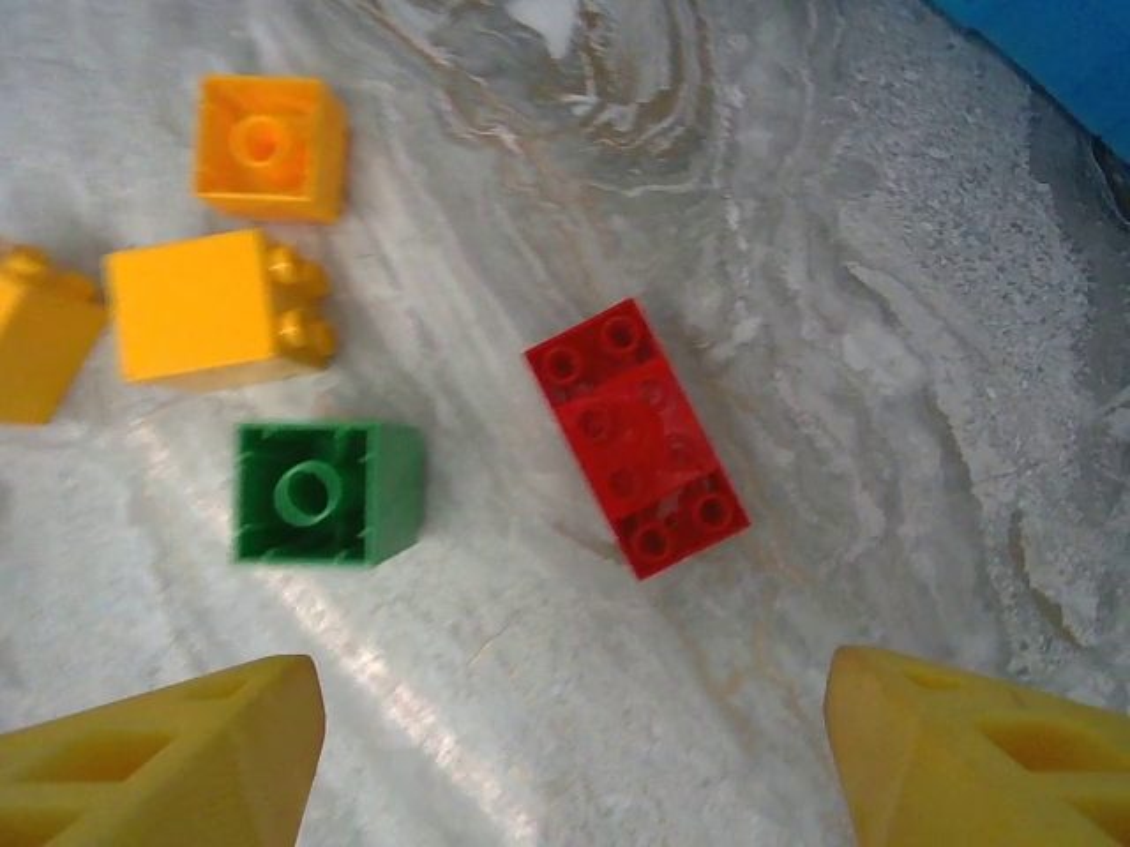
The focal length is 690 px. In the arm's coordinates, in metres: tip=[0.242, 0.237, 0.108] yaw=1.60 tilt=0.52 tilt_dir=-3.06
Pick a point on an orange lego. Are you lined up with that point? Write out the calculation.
Orange lego: at (272, 133)
Where the gripper would land: (584, 580)
Error right in the picture ≈ -0.077 m
Error up in the picture ≈ 0.117 m
Picture right, in the arm's axes = (cos(yaw), sin(yaw)) = (cos(1.60), sin(1.60)) = (-0.029, 1.000)
Picture up, in the arm's axes = (-sin(yaw), cos(yaw)) = (-1.000, -0.029)
Move = error right × picture right + error up × picture up = -0.077 × (-0.029, 1.000) + 0.117 × (-1.000, -0.029) = (-0.115, -0.080) m
Goal = tip + move = (0.242, 0.237) + (-0.115, -0.080) = (0.127, 0.157) m
Distance to move = √((-0.115)² + (-0.080)²) = 0.140 m
Lined up (within 0.02 m)? 0.140 ≥ 0.02, so no
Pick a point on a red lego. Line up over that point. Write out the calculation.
Red lego: at (629, 424)
Where the gripper would land: (584, 580)
Error right in the picture ≈ 0.012 m
Error up in the picture ≈ 0.041 m
Picture right, in the arm's axes = (cos(yaw), sin(yaw)) = (cos(1.60), sin(1.60)) = (-0.029, 1.000)
Picture up, in the arm's axes = (-sin(yaw), cos(yaw)) = (-1.000, -0.029)
Move = error right × picture right + error up × picture up = 0.012 × (-0.029, 1.000) + 0.041 × (-1.000, -0.029) = (-0.041, 0.011) m
Goal = tip + move = (0.242, 0.237) + (-0.041, 0.011) = (0.201, 0.248) m
Distance to move = √((-0.041)² + 0.011²) = 0.042 m
Already lined up (within 0.02 m)? 0.042 ≥ 0.02, so no
